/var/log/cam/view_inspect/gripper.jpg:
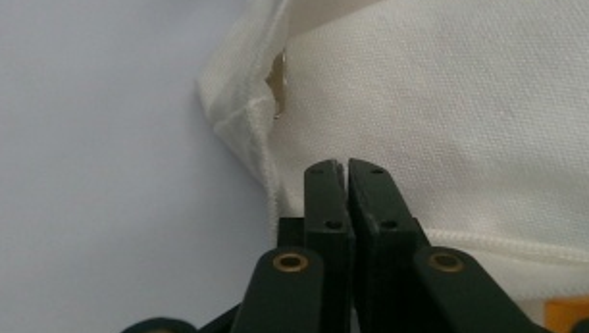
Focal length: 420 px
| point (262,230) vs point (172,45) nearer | Point (262,230). |
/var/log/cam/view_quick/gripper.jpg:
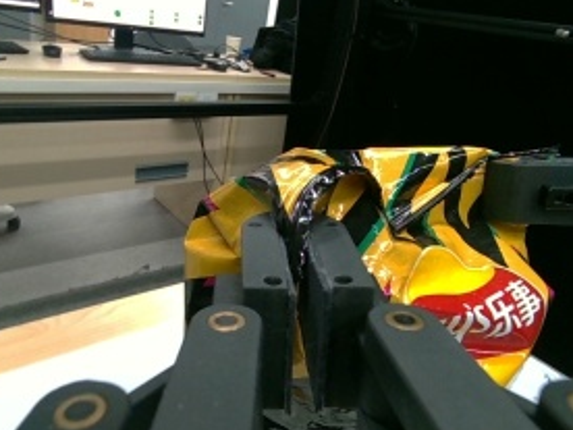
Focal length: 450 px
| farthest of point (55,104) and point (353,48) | Point (353,48). |
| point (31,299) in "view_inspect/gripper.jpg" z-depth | 0.11 m. |
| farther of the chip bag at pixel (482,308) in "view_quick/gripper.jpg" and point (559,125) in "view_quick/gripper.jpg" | Point (559,125) in "view_quick/gripper.jpg". |
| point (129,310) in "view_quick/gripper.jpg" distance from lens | 0.57 m. |
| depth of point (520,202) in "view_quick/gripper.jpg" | 0.17 m. |
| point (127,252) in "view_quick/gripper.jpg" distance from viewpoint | 1.78 m. |
